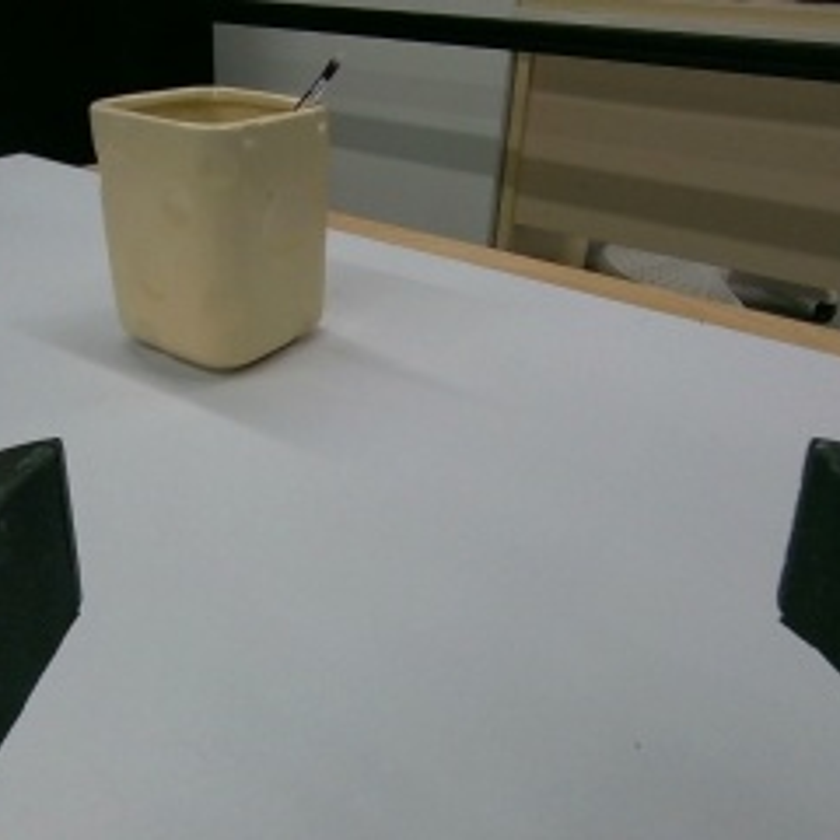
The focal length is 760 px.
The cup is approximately 10 cm in width.
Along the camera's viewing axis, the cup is 29 cm out.
